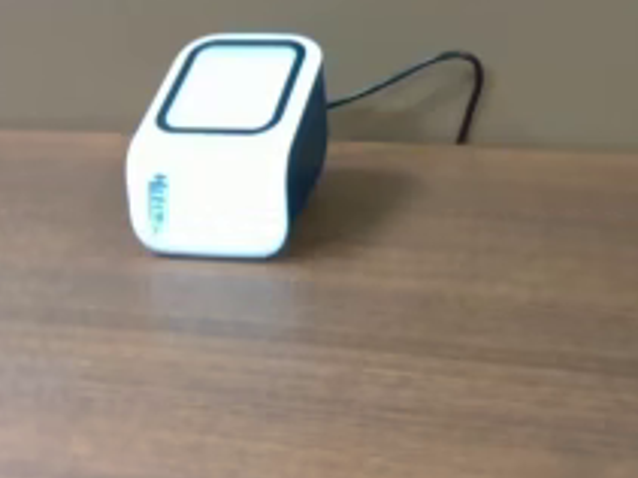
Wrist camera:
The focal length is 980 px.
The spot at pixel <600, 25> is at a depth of 574 millimetres.
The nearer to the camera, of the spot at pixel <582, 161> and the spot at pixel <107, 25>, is the spot at pixel <582, 161>.
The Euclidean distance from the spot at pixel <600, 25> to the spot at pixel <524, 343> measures 236 millimetres.
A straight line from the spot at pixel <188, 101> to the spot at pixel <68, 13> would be 189 millimetres long.
